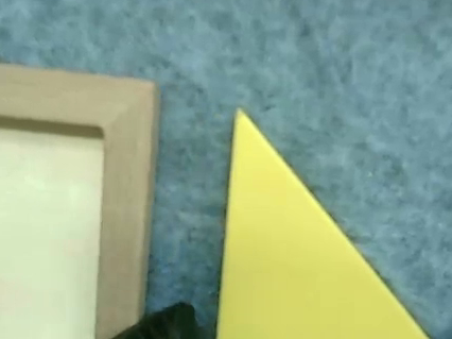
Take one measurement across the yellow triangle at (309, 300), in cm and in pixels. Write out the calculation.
Actual span ≈ 4.1 cm
Endpoints: (221, 293), (405, 309)
Span in the image = sqrt((405 - 221)^2 + (309 - 293)^2) = 185 px
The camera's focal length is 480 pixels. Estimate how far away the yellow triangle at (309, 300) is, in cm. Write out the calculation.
Distance = focal length * actual span / span in the image = 480 * 4.1 / 185 = 10.6 cm
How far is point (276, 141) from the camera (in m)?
0.102
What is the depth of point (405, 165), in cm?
10.3
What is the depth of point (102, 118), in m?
0.094
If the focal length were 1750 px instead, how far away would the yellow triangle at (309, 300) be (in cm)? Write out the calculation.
Distance = focal length * actual span / span in the image = 1750 * 4.1 / 185 = 38.8 cm
